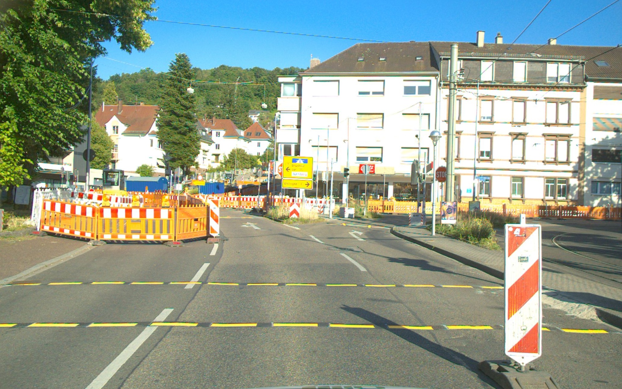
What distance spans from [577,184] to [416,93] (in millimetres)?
16649

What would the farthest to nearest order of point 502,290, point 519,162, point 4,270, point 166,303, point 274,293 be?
point 519,162 > point 4,270 > point 502,290 > point 274,293 > point 166,303

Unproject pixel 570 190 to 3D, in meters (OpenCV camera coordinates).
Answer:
(23.08, -0.08, 47.51)

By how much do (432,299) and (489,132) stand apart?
42.8 meters

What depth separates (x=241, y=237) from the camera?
1829cm

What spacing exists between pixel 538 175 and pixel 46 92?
42.6m

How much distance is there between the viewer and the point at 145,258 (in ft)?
39.6

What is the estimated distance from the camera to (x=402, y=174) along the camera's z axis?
46.9 metres

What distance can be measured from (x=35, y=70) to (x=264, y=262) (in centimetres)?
1051

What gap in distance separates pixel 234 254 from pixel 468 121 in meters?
39.0

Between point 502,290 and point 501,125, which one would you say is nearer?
point 502,290

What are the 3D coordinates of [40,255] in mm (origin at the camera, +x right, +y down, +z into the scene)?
(-6356, 1404, 12067)

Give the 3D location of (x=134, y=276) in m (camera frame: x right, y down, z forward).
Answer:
(-3.26, 1.46, 9.41)

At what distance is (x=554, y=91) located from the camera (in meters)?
47.7

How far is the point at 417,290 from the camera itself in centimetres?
851

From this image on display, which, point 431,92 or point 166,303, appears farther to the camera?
point 431,92

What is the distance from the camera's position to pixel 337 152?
49413 millimetres

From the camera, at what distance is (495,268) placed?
10843 mm

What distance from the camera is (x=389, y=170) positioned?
47.1 meters

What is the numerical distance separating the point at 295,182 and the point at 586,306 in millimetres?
22451

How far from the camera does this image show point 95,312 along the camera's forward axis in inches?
263

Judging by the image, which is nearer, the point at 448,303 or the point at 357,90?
the point at 448,303

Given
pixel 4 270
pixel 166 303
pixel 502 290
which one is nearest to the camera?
pixel 166 303
